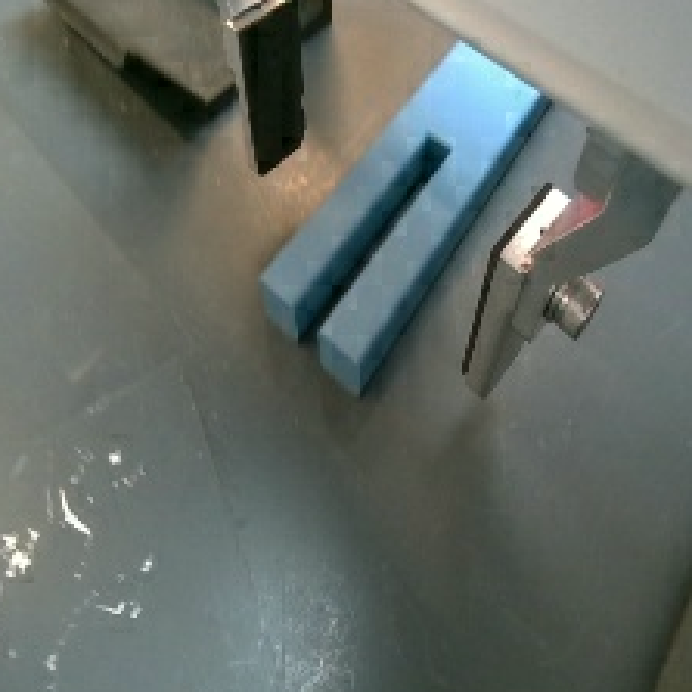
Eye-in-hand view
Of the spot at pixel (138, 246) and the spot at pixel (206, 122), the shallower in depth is the spot at pixel (138, 246).
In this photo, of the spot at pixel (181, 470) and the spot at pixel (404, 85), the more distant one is the spot at pixel (404, 85).
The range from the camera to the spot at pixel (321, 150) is 196 millimeters.
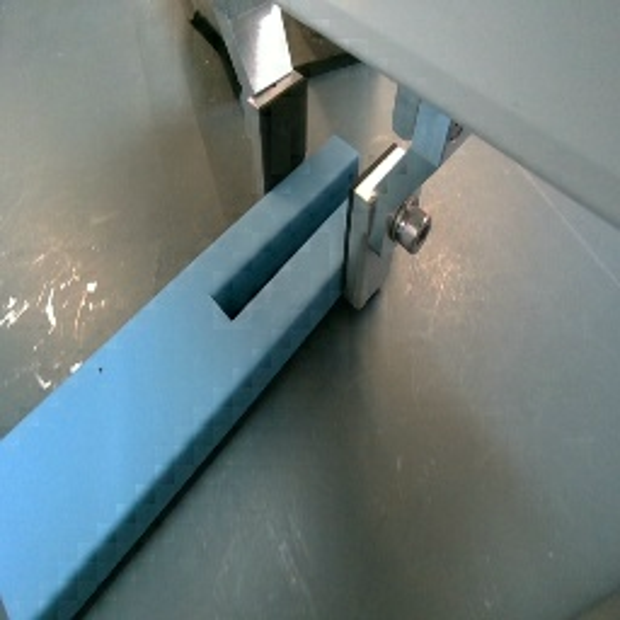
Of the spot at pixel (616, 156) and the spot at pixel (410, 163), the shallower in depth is the spot at pixel (616, 156).
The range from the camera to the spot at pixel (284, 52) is 137 millimeters.
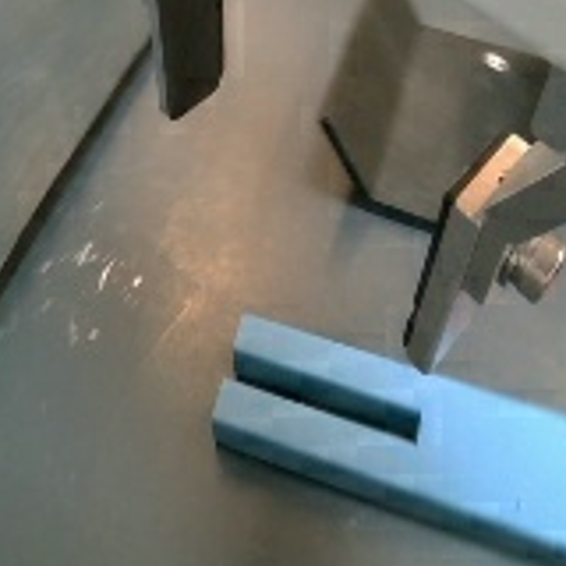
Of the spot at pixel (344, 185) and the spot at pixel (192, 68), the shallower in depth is the spot at pixel (192, 68).
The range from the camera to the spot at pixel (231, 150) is 298 millimeters.
